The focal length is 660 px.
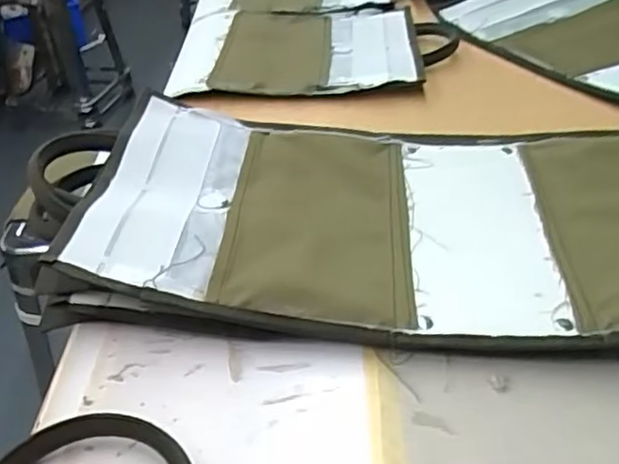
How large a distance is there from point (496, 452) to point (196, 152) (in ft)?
0.987

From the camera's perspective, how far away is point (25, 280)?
102.0cm

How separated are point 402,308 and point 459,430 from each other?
0.078 metres

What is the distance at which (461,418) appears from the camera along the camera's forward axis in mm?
347

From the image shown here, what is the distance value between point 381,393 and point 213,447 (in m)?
0.095

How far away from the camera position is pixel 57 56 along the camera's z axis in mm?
2598

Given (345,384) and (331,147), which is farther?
(331,147)

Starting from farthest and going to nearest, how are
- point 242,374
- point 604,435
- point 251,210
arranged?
1. point 251,210
2. point 242,374
3. point 604,435

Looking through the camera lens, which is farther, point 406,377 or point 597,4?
point 597,4

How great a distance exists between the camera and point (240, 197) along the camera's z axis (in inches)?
18.46

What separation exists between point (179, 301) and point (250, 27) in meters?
0.532

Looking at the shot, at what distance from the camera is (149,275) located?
0.382 m

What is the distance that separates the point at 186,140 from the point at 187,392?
225mm

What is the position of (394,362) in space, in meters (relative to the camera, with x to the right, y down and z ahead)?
(0.047, 0.074, 0.377)

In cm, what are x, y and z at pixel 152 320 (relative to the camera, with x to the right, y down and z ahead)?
(-9.4, 5.3, 38.9)

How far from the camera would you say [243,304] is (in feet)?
1.238

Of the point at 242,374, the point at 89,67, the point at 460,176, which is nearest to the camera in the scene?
the point at 242,374

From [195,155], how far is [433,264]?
7.73 inches

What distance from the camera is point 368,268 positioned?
40.9 cm

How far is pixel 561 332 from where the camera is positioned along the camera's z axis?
37.3 centimetres

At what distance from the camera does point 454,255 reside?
435mm

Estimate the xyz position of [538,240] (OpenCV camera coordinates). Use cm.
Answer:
(14.6, 0.6, 44.1)

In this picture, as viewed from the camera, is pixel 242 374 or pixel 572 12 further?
pixel 572 12
